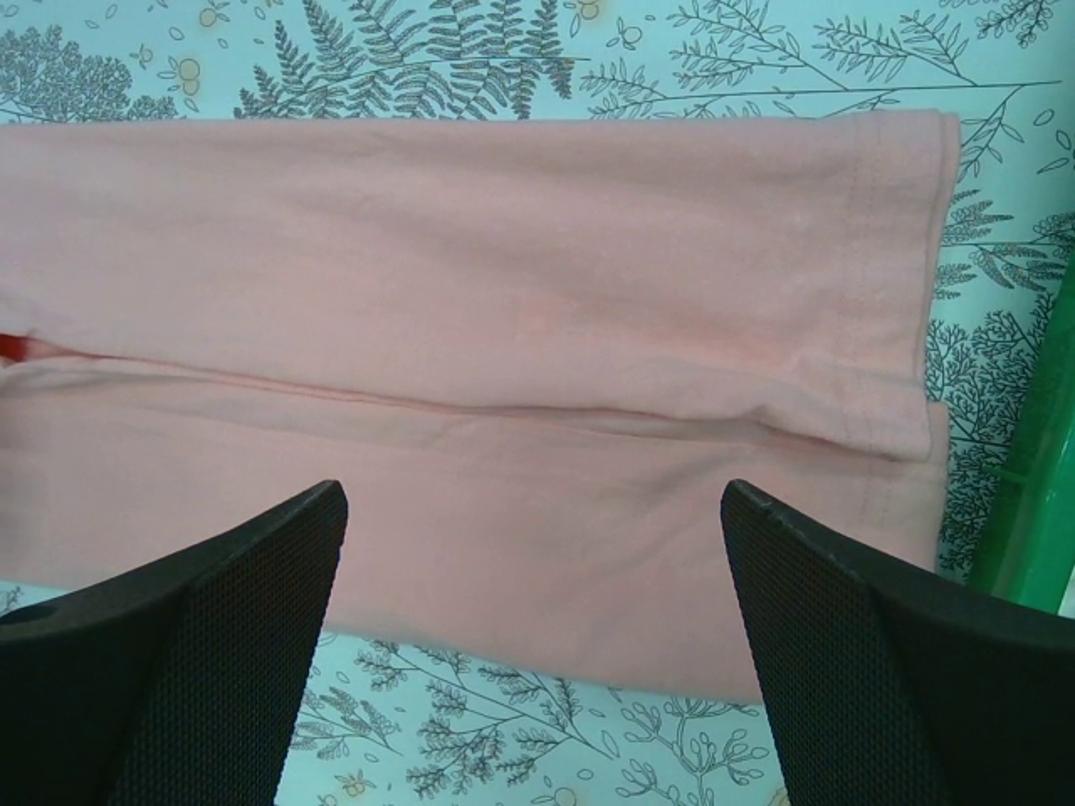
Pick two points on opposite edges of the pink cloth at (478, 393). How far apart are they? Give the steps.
Actual size ≈ 21.4 cm
Edges: (478, 125), (478, 654)
Size in the image = 654 − 125 = 529 px
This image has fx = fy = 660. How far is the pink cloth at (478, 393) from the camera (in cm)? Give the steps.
Depth = focal length × actual size / size in the image = 660 × 21.4 / 529 = 26.7 cm
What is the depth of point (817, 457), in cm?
23.5
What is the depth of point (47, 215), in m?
0.317
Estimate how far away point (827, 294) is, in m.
0.229
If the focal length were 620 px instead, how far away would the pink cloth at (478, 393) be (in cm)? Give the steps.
Depth = focal length × actual size / size in the image = 620 × 21.4 / 529 = 25.1 cm
